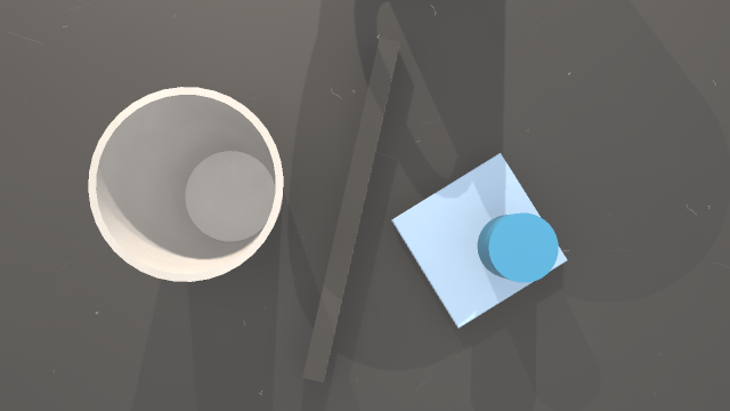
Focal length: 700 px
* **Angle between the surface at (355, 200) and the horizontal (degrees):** 0
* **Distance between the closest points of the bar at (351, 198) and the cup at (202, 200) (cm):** 2.9
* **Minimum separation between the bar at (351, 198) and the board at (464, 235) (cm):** 1.6
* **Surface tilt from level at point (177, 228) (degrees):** 83
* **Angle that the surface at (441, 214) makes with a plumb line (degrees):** 90
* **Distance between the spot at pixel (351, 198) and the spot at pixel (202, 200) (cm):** 7.8
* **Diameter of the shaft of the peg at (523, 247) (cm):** 3.2
